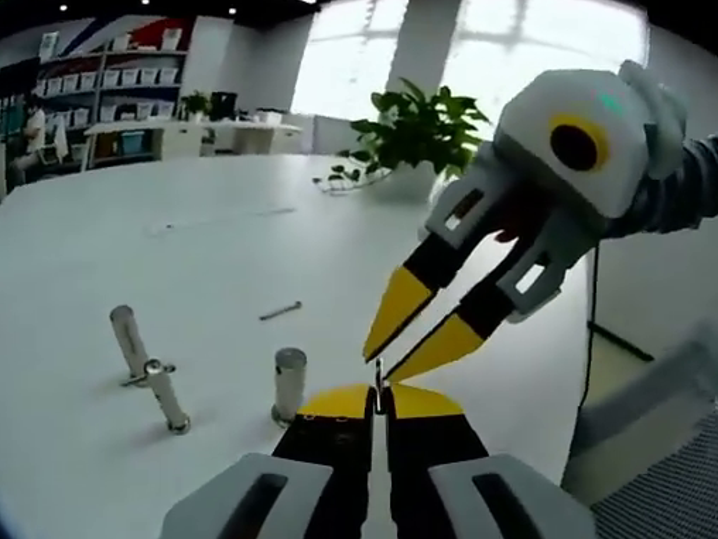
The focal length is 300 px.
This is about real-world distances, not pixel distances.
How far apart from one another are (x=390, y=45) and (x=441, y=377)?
353.4 cm

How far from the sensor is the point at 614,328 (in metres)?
1.612

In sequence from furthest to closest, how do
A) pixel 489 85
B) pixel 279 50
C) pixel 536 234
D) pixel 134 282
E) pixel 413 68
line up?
pixel 279 50, pixel 413 68, pixel 489 85, pixel 134 282, pixel 536 234

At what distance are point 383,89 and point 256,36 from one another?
3.517 meters

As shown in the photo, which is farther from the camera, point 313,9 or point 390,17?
point 313,9

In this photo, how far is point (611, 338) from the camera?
1.632 meters

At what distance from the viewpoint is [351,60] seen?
3.071 m

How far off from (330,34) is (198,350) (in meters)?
4.465

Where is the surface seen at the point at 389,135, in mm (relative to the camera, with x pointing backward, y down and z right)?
(-779, -376, 83)

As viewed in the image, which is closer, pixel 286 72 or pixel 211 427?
pixel 211 427

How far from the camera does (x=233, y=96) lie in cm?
306.2

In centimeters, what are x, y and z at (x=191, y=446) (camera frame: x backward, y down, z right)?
(-15.4, 12.0, -11.4)

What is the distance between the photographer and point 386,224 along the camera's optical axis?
2.049 ft

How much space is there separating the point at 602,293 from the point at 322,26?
4671 millimetres

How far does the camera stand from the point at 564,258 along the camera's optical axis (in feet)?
0.407

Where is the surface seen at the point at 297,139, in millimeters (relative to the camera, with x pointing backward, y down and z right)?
(-3199, -1498, -726)

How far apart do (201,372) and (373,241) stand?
1.242ft

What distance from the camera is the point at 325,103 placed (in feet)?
11.456

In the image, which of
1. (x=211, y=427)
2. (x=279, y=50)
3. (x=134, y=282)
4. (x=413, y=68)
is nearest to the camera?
(x=211, y=427)

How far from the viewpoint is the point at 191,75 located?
3.638 m

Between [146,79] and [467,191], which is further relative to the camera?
[146,79]

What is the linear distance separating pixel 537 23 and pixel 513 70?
55.9 centimetres

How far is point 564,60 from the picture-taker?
1517 millimetres
